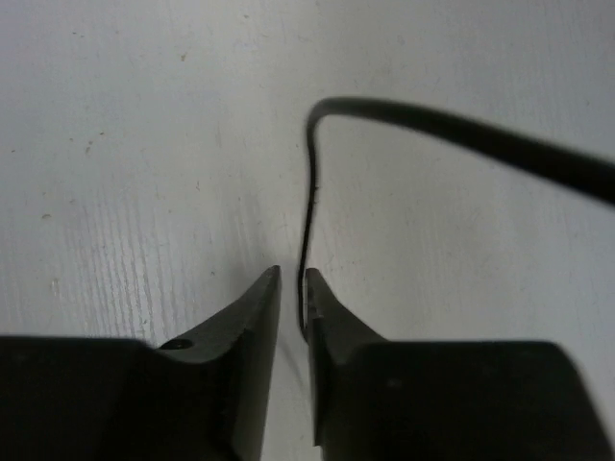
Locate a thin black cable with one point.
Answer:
(309, 202)

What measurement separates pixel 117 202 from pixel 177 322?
58 millimetres

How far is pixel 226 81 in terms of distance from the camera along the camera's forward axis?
0.550ft

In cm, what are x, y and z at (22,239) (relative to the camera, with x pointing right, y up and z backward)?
(-11.7, -0.1, -15.3)

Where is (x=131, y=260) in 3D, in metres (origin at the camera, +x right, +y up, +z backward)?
(-0.076, -0.011, -0.161)

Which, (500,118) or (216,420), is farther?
(500,118)

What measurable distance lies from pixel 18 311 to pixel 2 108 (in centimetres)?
8.4

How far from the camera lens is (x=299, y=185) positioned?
173 millimetres

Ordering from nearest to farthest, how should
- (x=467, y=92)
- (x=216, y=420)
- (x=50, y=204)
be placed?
(x=216, y=420) < (x=50, y=204) < (x=467, y=92)

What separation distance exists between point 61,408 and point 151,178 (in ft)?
0.476

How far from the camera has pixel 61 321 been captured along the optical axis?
0.511ft

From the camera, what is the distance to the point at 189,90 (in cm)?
16.5

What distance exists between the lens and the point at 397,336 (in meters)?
0.182

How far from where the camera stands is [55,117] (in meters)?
0.155

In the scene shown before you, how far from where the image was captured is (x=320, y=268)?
175mm

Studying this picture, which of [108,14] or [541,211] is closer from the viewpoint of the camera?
[108,14]

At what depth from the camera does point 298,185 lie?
0.569 ft

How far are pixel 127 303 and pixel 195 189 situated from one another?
5.7 centimetres
